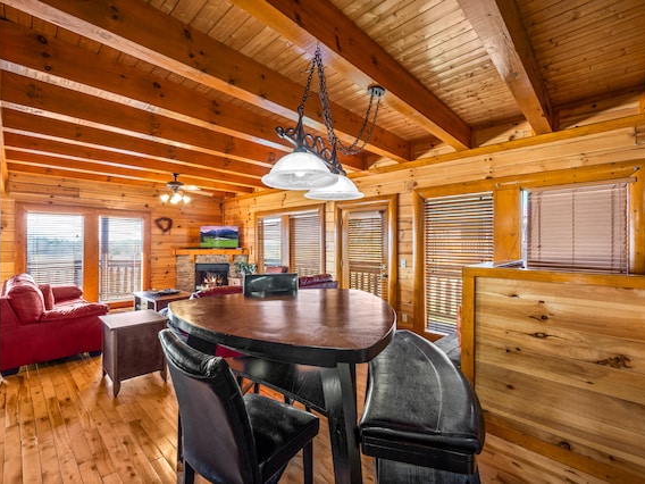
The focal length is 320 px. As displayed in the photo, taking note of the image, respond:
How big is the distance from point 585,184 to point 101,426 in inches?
176

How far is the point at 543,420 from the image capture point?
195cm

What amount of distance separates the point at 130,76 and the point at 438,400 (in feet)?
9.36

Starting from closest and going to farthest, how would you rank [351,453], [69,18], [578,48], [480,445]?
[480,445] < [351,453] < [69,18] < [578,48]

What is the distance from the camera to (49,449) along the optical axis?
1.96 meters

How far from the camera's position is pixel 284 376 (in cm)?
171

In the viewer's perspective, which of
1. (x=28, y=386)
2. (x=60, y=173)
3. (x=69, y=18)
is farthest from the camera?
(x=60, y=173)

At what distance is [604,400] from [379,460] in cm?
145

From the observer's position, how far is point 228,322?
4.23ft

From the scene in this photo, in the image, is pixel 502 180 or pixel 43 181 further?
pixel 43 181

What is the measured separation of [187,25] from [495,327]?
8.79 ft

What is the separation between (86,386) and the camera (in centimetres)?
281

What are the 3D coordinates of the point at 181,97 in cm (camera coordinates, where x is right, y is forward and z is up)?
(-120, 263, 122)

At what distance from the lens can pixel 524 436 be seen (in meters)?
2.00

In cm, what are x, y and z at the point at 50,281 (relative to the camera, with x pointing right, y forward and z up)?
(-474, 527, -68)

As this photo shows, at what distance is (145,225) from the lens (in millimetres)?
6331

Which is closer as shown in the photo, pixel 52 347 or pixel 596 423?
pixel 596 423

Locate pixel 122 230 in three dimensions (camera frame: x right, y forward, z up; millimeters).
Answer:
(-3965, 6052, 232)

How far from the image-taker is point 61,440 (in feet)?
6.74

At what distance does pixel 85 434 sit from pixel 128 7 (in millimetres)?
2694

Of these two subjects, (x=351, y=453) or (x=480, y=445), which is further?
(x=351, y=453)

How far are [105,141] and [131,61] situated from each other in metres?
1.59

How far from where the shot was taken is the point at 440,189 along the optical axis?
12.8ft
